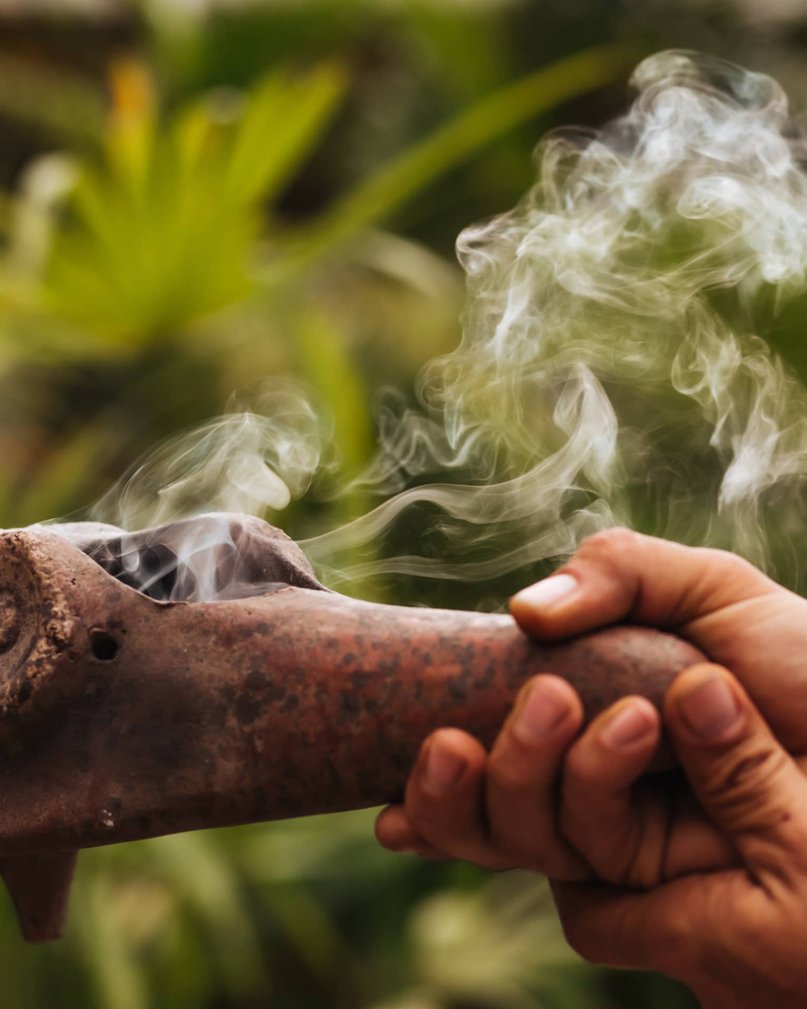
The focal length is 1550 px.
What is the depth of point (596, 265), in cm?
56.3
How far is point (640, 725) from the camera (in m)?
0.343
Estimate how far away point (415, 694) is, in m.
0.360
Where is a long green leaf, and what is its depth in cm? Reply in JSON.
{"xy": [453, 146], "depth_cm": 92.1}
